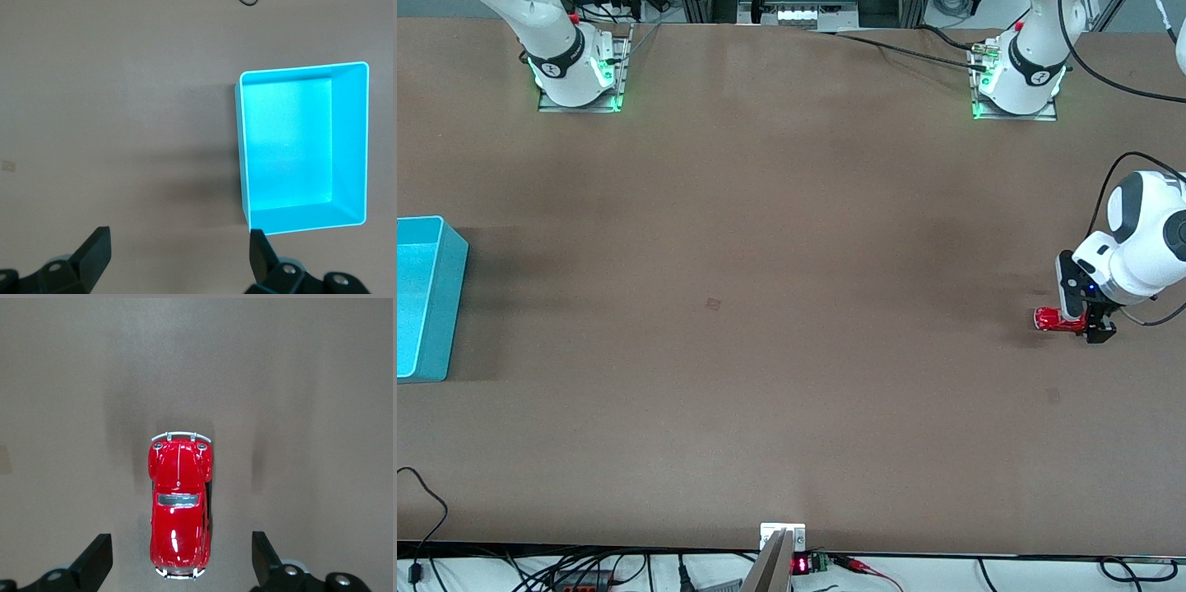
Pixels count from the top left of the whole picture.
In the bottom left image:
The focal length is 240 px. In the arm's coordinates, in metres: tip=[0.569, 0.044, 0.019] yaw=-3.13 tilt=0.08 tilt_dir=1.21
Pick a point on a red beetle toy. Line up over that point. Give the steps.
Red beetle toy: at (179, 505)
Where the gripper would land: (183, 537)
Error right in the image ≈ -0.002 m
Error up in the image ≈ 0.025 m
Image right, in the arm's axes = (cos(yaw), sin(yaw)) = (cos(-3.13), sin(-3.13)) = (-1.000, -0.012)
Image up, in the arm's axes = (-sin(yaw), cos(yaw)) = (0.012, -1.000)
Move = error right * image right + error up * image up = -0.002 * (-1.000, -0.012) + 0.025 * (0.012, -1.000) = (0.002, -0.025) m
Target = tip + move = (0.569, 0.044) + (0.002, -0.025) = (0.571, 0.019) m
Distance to move = sqrt(0.002^2 + (-0.025)^2) = 0.025 m
Lined up to begin with (within 0.02 m)? 0.025 >= 0.02, so no
